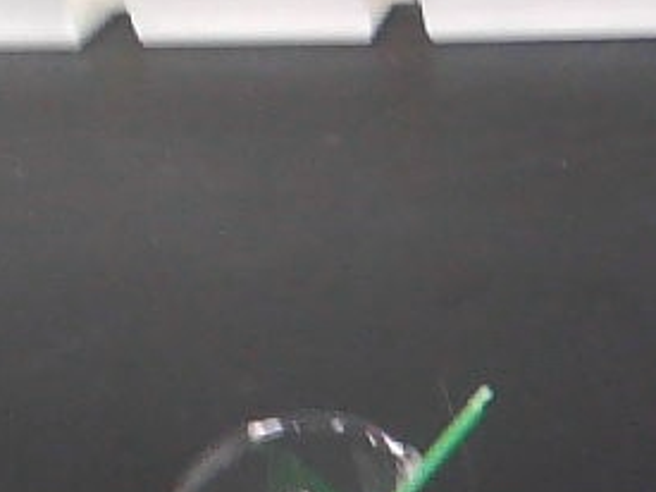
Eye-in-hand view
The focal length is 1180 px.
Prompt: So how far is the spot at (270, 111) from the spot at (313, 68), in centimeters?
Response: 4.2 centimeters.

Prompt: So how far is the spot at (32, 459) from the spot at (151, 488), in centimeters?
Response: 4.3 centimeters.

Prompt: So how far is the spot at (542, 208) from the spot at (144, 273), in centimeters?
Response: 14.8 centimeters.

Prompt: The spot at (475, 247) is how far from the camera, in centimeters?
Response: 41.7 centimeters.

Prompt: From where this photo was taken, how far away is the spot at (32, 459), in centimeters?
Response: 36.1 centimeters.

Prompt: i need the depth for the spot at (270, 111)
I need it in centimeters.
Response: 53.6 centimeters.

